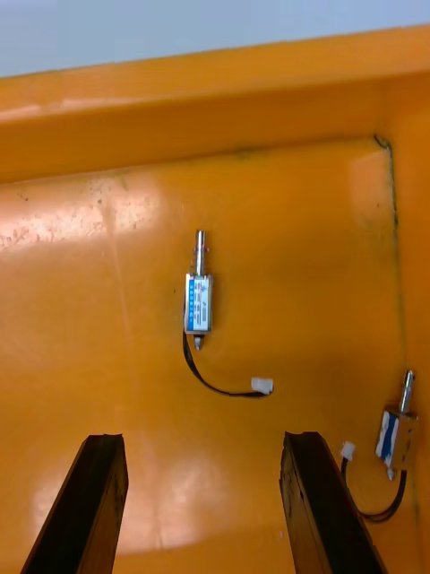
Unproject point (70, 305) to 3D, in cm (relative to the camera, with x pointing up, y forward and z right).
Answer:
(-1.5, 19.0, -7.3)

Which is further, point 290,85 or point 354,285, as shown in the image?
point 354,285

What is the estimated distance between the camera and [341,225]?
0.191 meters

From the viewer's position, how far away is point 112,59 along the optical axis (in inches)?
7.12

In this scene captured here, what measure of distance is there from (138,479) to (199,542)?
53 mm

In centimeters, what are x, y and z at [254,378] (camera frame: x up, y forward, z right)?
(-5.6, 19.7, 2.7)

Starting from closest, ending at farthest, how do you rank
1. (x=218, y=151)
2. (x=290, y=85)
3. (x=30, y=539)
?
1. (x=290, y=85)
2. (x=218, y=151)
3. (x=30, y=539)

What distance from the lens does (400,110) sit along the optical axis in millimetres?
157

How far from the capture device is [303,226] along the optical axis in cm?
19.0

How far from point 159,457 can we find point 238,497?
52 mm

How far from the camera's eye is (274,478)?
7.97 inches

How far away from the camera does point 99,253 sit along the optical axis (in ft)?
0.616

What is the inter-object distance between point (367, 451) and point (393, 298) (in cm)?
9.0

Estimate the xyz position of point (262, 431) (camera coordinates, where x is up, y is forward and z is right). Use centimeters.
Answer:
(-8.7, 20.0, 3.2)

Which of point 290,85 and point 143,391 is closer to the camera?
point 290,85

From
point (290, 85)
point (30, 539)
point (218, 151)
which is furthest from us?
point (30, 539)

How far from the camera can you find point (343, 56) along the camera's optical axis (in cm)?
12.0

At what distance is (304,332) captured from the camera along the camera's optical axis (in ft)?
0.641

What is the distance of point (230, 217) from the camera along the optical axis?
0.619ft

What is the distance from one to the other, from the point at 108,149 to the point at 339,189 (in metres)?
0.120

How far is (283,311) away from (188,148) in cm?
9.9

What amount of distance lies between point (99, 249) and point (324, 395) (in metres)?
0.149
